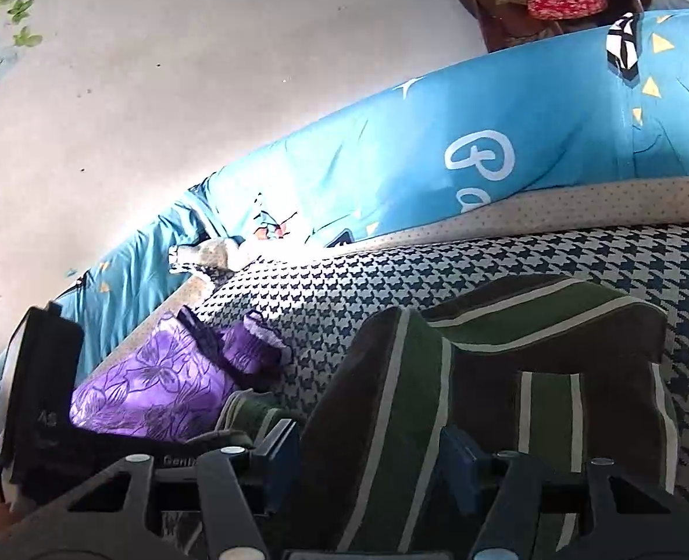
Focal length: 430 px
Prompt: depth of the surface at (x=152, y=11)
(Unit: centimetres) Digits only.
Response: 78.3

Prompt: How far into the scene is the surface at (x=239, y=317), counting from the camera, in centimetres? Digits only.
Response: 57.7

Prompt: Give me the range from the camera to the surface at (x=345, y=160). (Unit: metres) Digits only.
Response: 0.551

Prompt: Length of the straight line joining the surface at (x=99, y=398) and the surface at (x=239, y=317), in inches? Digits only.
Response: 8.6

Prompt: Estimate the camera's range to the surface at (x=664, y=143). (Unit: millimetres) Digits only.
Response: 291

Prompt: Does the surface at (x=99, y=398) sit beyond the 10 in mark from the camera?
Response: yes

